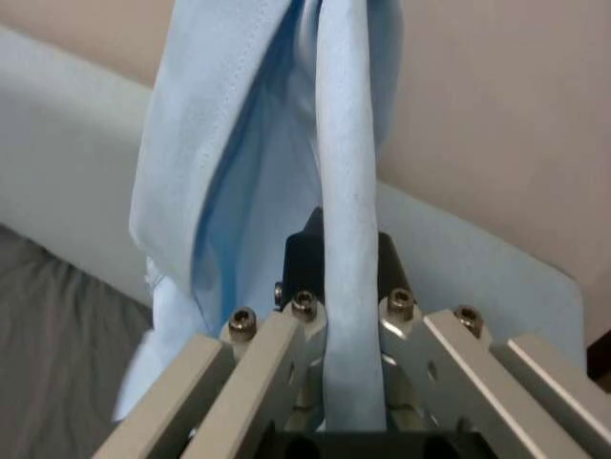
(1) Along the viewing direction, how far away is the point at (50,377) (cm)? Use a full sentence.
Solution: The depth of the point at (50,377) is 61.5 cm.
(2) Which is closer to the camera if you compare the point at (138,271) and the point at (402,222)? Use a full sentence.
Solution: Between the point at (138,271) and the point at (402,222), the lens is nearest to the point at (402,222).
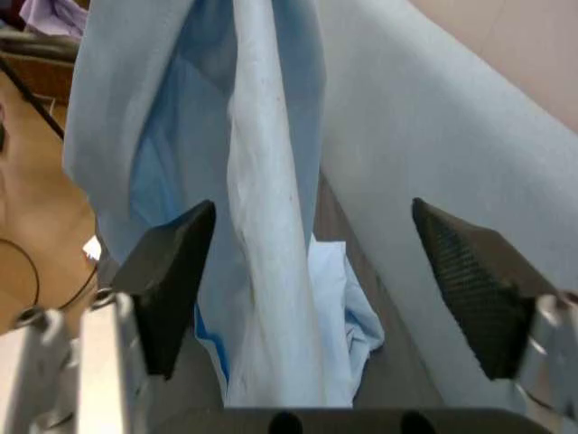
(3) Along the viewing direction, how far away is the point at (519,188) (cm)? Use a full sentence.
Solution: The depth of the point at (519,188) is 44.1 cm.
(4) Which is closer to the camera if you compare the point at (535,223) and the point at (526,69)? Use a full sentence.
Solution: Between the point at (535,223) and the point at (526,69), the lens is nearest to the point at (535,223).
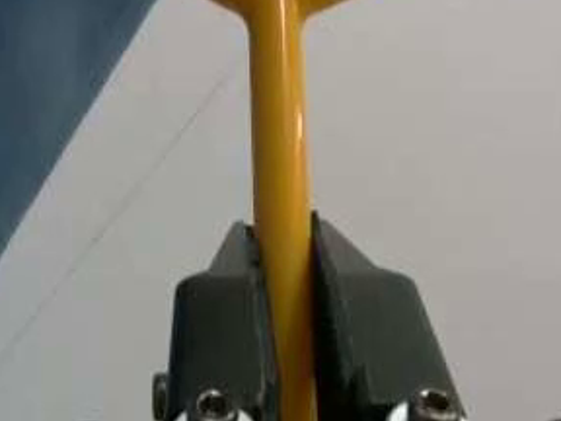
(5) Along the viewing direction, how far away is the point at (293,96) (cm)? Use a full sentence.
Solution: The depth of the point at (293,96) is 13.3 cm.
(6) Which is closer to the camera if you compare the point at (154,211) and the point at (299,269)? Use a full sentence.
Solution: Between the point at (154,211) and the point at (299,269), the lens is nearest to the point at (299,269).
